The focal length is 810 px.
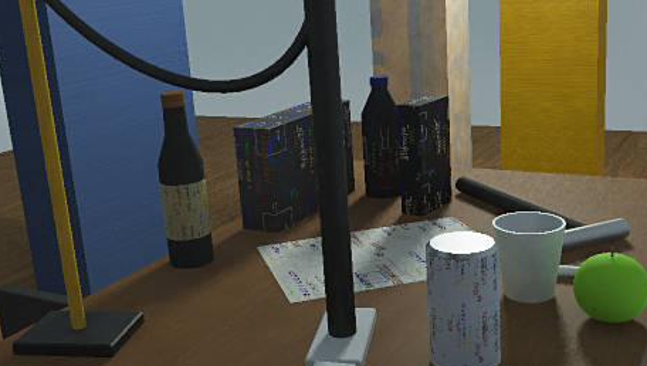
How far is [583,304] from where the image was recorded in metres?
0.83

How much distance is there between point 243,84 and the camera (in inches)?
30.25

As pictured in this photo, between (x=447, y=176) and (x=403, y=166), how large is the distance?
0.289 ft

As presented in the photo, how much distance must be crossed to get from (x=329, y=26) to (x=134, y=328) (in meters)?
0.40

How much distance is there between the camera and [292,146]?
1207 mm

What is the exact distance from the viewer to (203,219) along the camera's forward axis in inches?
42.14

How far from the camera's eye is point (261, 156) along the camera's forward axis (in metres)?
1.17

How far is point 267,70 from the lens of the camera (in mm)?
762

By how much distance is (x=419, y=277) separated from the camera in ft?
3.25

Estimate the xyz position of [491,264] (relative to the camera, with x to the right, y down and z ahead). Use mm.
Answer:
(149, 73, 727)

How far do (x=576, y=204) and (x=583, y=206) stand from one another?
12 mm

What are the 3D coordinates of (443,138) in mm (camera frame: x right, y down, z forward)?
(182, -68, 1241)

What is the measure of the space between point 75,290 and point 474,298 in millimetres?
423

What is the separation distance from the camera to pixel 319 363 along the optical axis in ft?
2.36

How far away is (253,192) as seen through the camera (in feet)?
3.92

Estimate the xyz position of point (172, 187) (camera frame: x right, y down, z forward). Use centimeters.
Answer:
(-19.6, 0.6, 104.6)

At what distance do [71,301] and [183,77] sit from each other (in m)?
0.28

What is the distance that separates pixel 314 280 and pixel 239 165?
26.5 centimetres
